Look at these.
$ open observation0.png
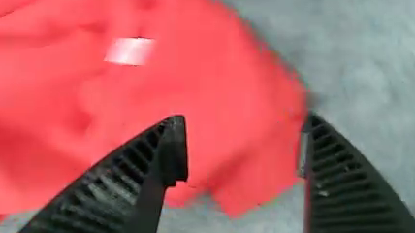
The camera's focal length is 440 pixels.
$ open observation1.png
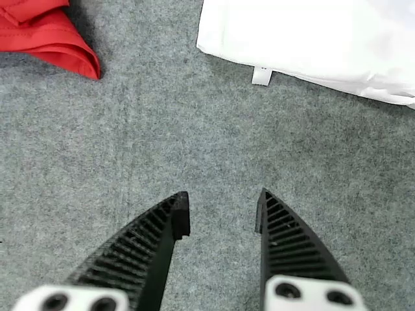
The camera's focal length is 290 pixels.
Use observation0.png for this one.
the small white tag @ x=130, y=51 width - 1.6 cm.
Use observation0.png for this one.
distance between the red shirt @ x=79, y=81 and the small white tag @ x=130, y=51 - 3.5 cm.
